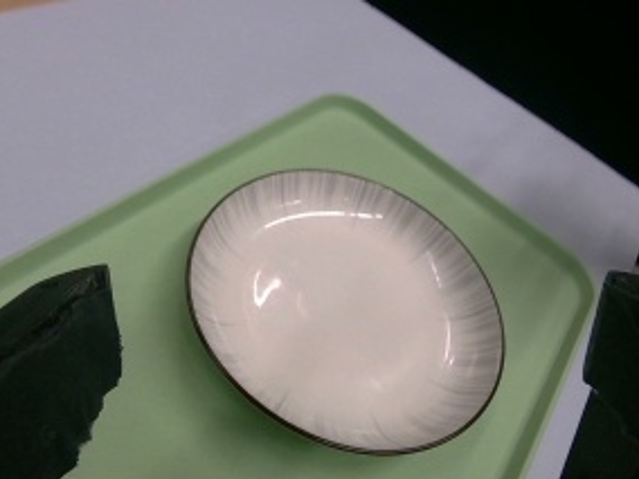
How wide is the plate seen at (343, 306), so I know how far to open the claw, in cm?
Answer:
17.8 cm
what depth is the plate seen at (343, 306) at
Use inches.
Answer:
11.6 in
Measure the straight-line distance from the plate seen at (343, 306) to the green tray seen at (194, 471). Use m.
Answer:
0.124 m
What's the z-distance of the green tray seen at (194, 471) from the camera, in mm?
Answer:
222 mm
